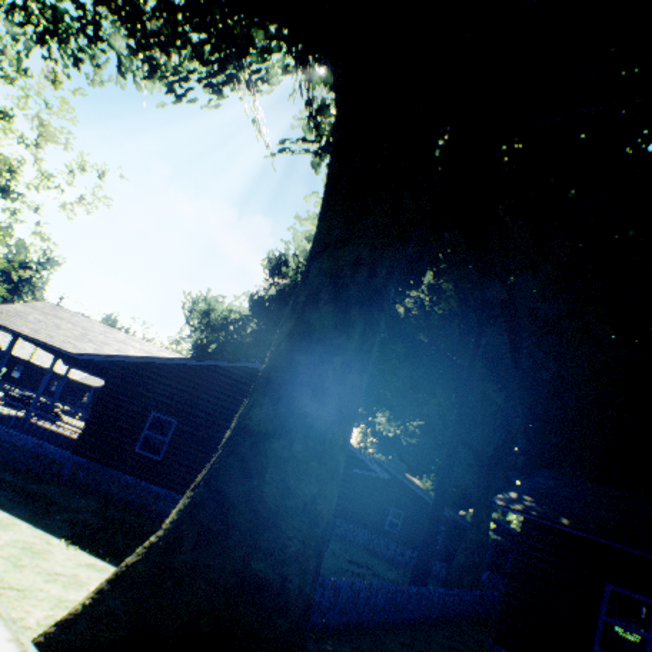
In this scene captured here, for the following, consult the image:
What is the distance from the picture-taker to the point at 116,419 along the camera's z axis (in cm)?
1630

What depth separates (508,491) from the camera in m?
13.6

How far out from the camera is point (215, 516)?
7.14 meters

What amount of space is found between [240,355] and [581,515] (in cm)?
2350

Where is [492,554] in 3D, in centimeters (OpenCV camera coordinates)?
(1695, 2355, 4707)

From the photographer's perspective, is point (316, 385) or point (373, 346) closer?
point (316, 385)

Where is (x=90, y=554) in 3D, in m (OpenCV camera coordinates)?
(-5.33, 5.19, 9.56)

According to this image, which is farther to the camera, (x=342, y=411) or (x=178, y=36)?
(x=178, y=36)

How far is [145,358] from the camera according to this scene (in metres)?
16.5

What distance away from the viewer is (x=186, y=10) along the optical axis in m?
20.3

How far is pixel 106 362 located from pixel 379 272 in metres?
12.1

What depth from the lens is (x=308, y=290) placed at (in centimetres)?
921

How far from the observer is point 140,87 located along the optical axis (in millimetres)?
20385

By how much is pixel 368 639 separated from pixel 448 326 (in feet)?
49.4

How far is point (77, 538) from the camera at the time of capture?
10.1 meters

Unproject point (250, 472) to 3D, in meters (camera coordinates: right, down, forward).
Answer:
(-1.29, 2.53, 7.58)

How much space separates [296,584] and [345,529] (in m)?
30.0

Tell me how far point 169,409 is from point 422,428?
21212 mm

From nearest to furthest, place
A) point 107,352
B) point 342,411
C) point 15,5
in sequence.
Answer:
point 342,411, point 107,352, point 15,5

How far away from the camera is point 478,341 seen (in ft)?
64.0

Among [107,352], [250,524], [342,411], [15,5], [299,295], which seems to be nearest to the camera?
[250,524]

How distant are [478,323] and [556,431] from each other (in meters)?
11.4

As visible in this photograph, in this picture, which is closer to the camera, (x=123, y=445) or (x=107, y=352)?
(x=123, y=445)
